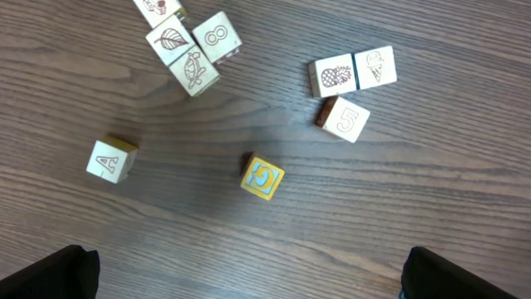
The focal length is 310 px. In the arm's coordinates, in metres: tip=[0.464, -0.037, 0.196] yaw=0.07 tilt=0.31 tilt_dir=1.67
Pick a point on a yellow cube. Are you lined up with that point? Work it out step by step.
Yellow cube: at (263, 175)
Spot straight below the gripper: (239, 160)
Error right in the picture ≈ 0.020 m
Error up in the picture ≈ -0.008 m
Picture right, in the arm's axes = (cos(yaw), sin(yaw)) = (cos(0.07), sin(0.07)) = (0.998, 0.070)
Picture up, in the arm's axes = (-sin(yaw), cos(yaw)) = (-0.070, 0.998)
Move = error right · picture right + error up · picture up = 0.020 · (0.998, 0.070) + (-0.008) · (-0.070, 0.998) = (0.021, -0.007) m
Target = tip + move = (0.464, -0.037) + (0.021, -0.007) = (0.485, -0.044) m
Length of the move = √(0.021² + (-0.007)²) = 0.022 m
Lined up (within 0.02 m)? 0.022 ≥ 0.02, so no
